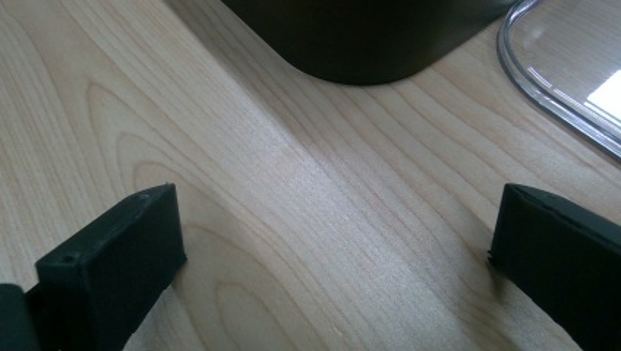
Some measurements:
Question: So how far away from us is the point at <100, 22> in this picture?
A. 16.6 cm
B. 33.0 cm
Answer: A

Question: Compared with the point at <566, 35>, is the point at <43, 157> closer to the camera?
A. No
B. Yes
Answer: B

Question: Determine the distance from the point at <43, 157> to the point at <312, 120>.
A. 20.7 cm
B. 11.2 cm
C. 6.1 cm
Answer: B

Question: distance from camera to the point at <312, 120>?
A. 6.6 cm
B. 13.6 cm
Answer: B

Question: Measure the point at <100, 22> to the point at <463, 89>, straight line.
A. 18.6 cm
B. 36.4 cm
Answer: A

